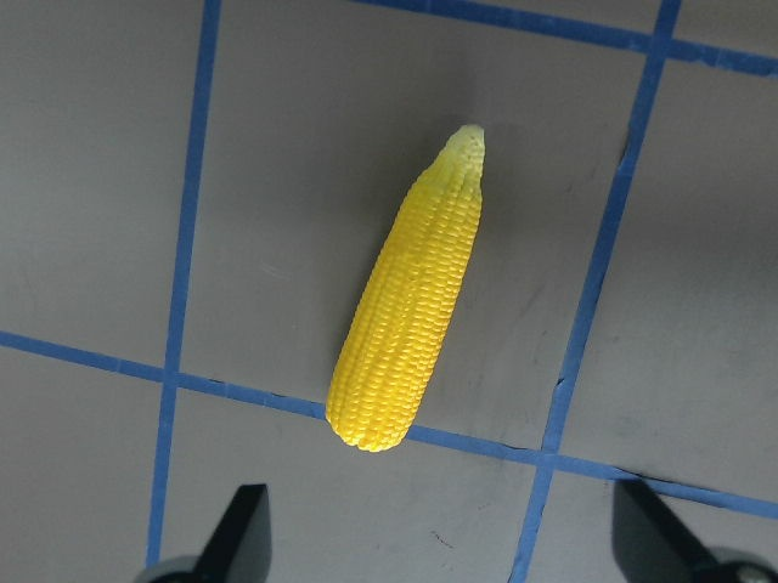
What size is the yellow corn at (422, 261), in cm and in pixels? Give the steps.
Real size ≈ 17.8 cm
Endpoints: (356, 444), (472, 125)
Apparent size = sqrt((472 - 356)^2 + (444 - 125)^2) = 339 px
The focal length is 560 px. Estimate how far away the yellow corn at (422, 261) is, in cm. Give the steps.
Distance = focal length * real size / apparent size = 560 * 17.8 / 339 = 29.4 cm
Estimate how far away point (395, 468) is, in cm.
35.0
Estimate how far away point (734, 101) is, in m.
0.29
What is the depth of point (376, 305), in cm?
29.2
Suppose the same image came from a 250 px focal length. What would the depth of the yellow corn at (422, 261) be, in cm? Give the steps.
Distance = focal length * real size / apparent size = 250 * 17.8 / 339 = 13.1 cm
